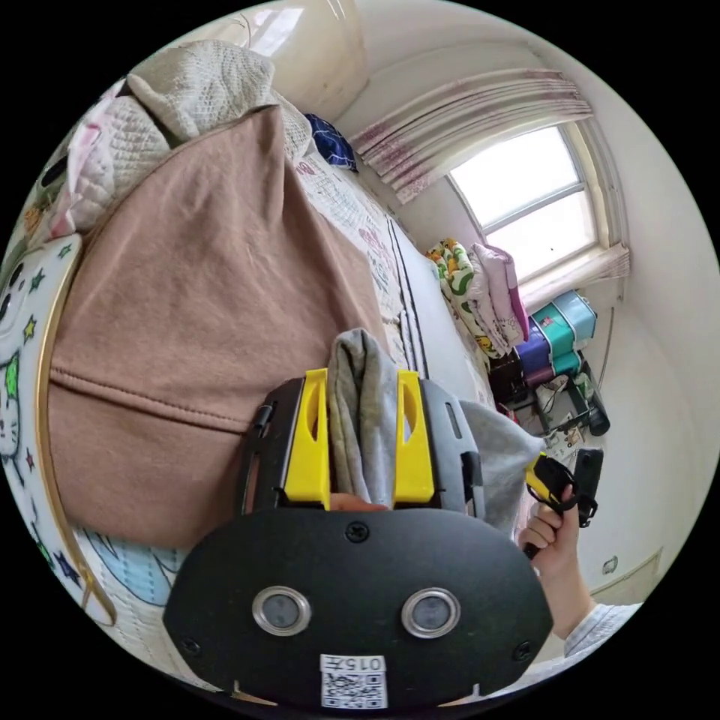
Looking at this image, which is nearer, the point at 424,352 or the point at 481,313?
the point at 424,352

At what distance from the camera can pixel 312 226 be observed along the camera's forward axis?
0.266 metres

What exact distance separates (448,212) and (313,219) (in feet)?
7.245

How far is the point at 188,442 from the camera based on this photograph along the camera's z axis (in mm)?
94

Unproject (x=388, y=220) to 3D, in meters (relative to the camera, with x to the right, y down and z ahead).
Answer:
(0.182, -0.995, 1.233)

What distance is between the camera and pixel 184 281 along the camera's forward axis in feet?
0.409

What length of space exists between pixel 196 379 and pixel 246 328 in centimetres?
6.1

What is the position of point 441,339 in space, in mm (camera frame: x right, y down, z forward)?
(289, -98, 726)

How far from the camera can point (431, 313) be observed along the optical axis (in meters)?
0.805

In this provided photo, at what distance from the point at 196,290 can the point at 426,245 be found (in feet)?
7.862

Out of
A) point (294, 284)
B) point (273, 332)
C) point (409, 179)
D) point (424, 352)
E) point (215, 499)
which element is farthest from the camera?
point (409, 179)

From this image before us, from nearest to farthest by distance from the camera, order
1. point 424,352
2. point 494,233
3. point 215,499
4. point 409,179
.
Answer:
1. point 215,499
2. point 424,352
3. point 409,179
4. point 494,233

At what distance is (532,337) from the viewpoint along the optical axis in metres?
2.110

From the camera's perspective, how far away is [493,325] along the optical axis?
1.675 meters

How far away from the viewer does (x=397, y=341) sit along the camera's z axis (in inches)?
19.51

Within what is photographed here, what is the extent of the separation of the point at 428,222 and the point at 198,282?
236.1 centimetres

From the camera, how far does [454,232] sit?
186.2cm

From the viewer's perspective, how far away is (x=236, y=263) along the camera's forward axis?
0.555ft

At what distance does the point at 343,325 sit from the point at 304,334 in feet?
0.223

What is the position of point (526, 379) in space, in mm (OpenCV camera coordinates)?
(2268, 186, 2372)

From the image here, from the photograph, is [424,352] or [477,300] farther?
[477,300]

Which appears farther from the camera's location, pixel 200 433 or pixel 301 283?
pixel 301 283

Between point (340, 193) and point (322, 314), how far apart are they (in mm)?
686
